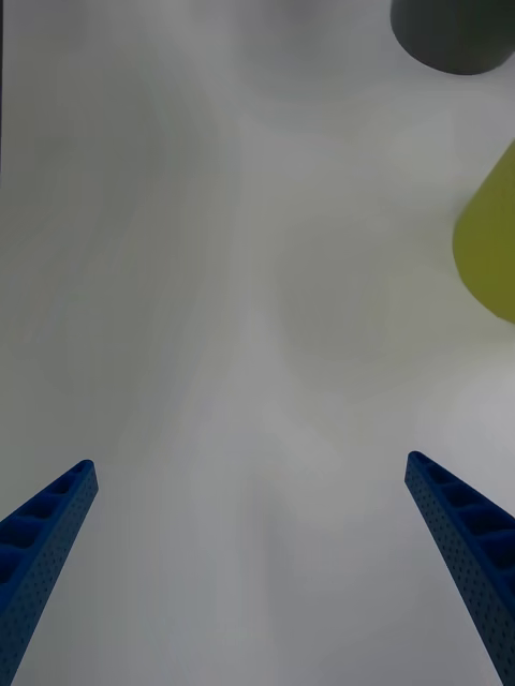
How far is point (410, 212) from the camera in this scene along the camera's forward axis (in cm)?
43.7

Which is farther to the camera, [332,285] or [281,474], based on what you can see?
[332,285]

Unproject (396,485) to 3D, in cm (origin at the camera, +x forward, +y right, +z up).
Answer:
(36.9, 12.6, -12.2)

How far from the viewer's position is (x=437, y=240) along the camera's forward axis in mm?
429

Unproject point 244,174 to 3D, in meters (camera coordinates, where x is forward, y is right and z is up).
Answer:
(0.440, -0.009, 0.180)

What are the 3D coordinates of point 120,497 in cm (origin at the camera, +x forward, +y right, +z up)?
(35.1, -11.1, -12.7)

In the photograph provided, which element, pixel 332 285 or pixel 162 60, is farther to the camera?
pixel 162 60

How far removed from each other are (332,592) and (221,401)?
7.21 inches

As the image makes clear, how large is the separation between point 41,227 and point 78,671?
384 millimetres

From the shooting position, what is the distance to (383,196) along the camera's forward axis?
441 mm

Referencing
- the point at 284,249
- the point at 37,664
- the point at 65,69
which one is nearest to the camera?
the point at 37,664

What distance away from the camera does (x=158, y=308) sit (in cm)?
39.6

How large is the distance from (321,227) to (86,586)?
0.384 m

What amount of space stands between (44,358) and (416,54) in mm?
525

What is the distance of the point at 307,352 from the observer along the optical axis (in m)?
0.395

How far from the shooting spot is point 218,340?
392 mm

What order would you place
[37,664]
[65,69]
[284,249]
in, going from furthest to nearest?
[65,69] → [284,249] → [37,664]

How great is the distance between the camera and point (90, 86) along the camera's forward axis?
1.499 feet

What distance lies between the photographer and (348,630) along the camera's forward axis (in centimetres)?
33.8

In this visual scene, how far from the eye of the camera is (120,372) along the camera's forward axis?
1.240 ft

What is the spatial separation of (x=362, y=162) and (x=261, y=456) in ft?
1.064

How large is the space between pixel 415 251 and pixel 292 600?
13.50 inches
